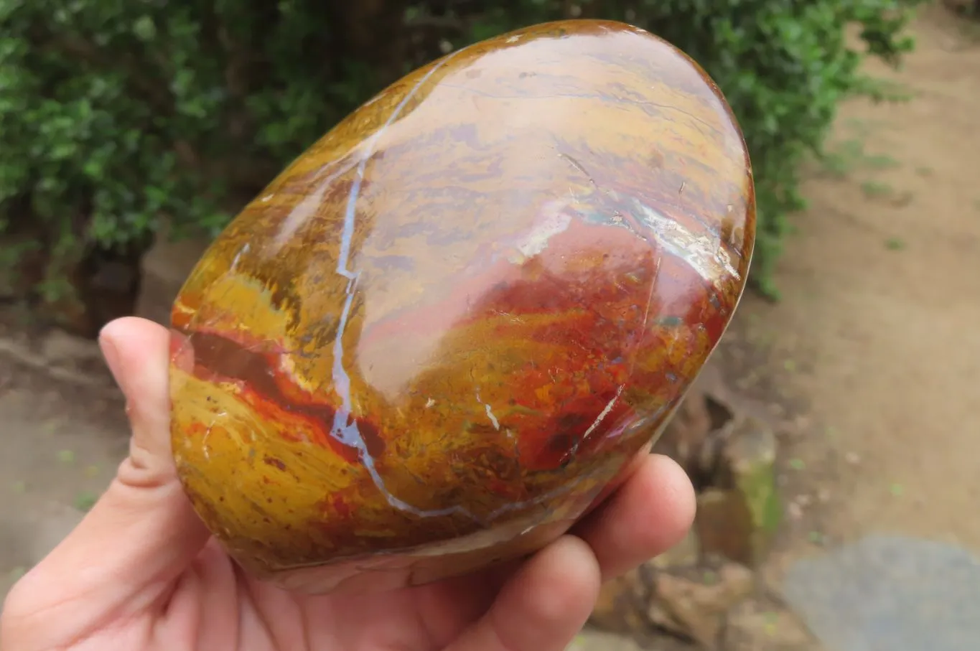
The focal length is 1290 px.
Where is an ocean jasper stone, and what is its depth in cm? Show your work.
Location: (461, 311)
Edge pixels: (217, 535), (711, 83)
Span in the image = sqrt((711 - 217)^2 + (535 - 83)^2) = 670 px
Real span ≈ 13.5 cm
Distance = focal length * real span / span in the image = 1290 * 13.5 / 670 = 26.0 cm
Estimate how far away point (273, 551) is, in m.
0.263
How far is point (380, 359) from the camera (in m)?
0.253
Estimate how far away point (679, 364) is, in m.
0.259
